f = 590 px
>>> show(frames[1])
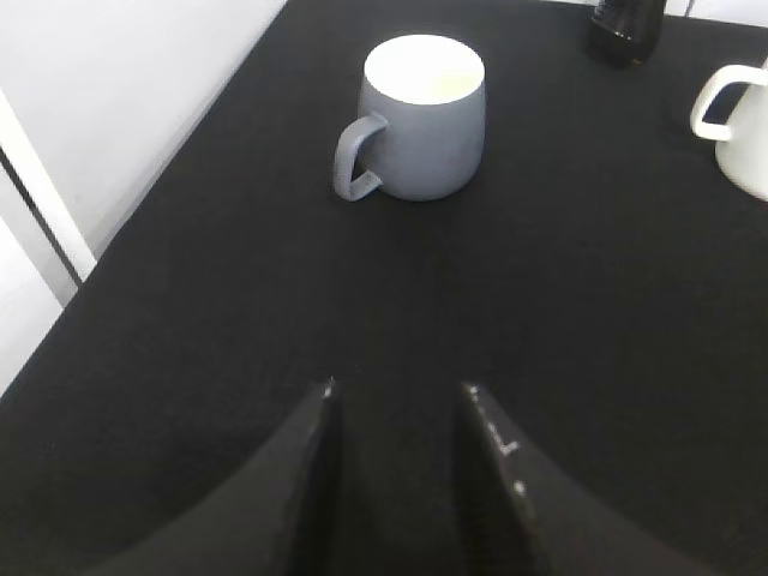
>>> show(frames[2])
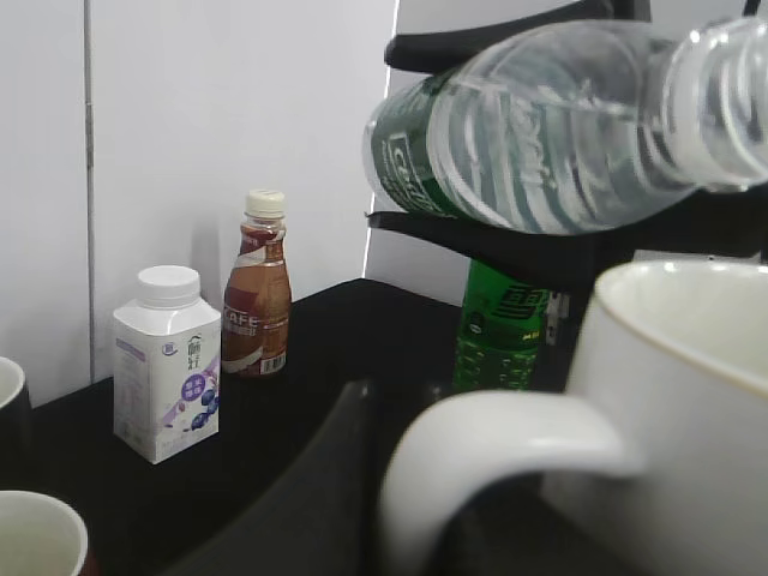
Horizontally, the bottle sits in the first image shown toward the right.
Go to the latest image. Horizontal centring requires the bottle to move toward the right.
